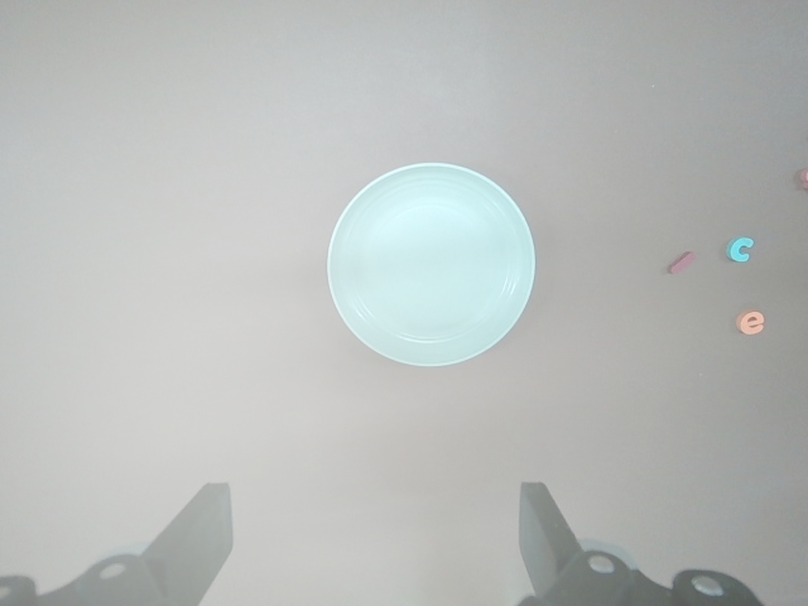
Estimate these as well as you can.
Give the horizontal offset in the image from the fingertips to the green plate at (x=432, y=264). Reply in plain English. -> Maybe 0.034 meters to the right.
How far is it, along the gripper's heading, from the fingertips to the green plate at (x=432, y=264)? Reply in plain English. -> Approx. 0.330 meters.
